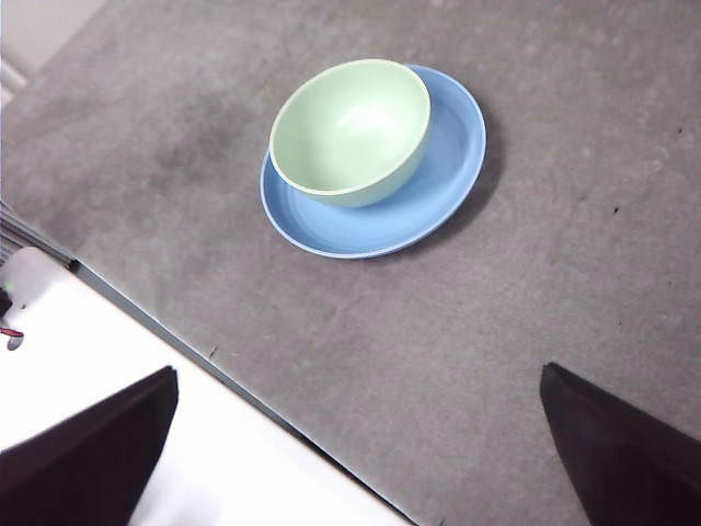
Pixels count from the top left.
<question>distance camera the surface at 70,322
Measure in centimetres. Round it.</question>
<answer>~47 centimetres</answer>
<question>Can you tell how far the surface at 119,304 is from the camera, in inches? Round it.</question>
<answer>~18 inches</answer>
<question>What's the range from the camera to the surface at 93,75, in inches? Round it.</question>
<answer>~26 inches</answer>
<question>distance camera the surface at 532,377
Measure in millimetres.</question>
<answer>~323 millimetres</answer>
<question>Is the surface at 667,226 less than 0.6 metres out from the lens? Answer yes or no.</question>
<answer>yes</answer>
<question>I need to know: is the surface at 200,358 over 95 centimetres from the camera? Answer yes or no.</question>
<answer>no</answer>
